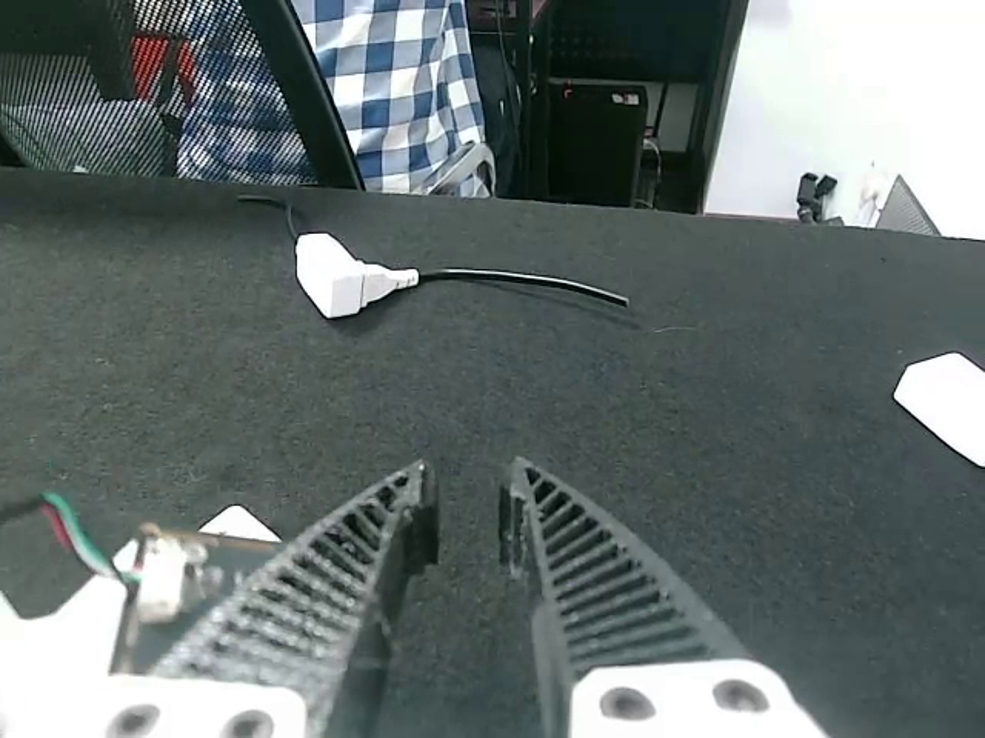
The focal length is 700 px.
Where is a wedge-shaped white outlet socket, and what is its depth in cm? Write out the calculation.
Position in the image: (333, 277)
Edge pixels: (332, 319), (357, 258)
Span in the image = sqrt((357 - 332)**2 + (319 - 258)**2) = 66 px
Actual span ~ 3.5 cm
Depth = focal length * actual span / span in the image = 700 * 3.5 / 66 = 37.1 cm
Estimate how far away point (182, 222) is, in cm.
43.8
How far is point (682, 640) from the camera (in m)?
0.09
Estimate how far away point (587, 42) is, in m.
1.54
